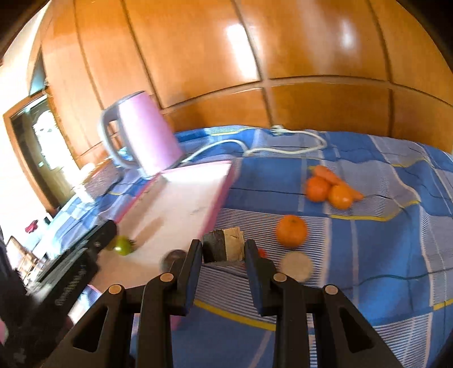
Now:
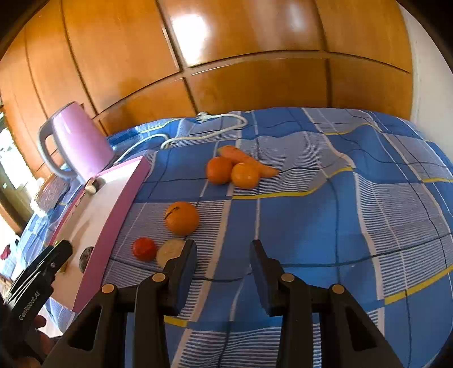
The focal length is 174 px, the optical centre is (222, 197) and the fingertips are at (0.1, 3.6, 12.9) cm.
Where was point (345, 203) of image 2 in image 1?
[415, 230]
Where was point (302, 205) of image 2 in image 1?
[386, 229]
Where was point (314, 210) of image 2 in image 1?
[396, 234]
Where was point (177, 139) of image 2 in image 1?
[260, 149]
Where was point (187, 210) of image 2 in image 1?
[300, 224]
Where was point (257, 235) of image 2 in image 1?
[356, 252]
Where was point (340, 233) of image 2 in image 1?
[412, 254]
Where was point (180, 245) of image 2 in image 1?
[304, 259]
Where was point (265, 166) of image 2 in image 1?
[353, 190]
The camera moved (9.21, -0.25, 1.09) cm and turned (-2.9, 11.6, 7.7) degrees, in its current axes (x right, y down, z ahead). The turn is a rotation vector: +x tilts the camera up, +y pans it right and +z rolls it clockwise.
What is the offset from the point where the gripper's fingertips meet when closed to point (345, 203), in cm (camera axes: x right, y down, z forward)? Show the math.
Same point in image 1: (415, 230)
Lens distortion: too large to triangulate
Depth by eye ≈ 15.0 cm
Right of the camera ≈ 13.0 cm
Down from the camera ≈ 0.6 cm
From the fingertips = (right, down, depth) - fingertips = (13.0, 0.6, 15.0) - (0.1, 3.6, 12.9) = (12.9, -3.0, 2.1) cm
Is that point where the fingertips would close? no
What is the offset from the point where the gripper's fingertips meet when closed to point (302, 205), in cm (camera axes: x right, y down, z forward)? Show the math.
Same point in image 1: (386, 229)
Lens distortion: too large to triangulate
Depth by eye ≈ 18.0 cm
Right of the camera ≈ 8.9 cm
Down from the camera ≈ 0.9 cm
From the fingertips = (right, down, depth) - fingertips = (8.9, 0.9, 18.0) - (0.1, 3.6, 12.9) = (8.8, -2.7, 5.1) cm
Is that point where the fingertips would close? no
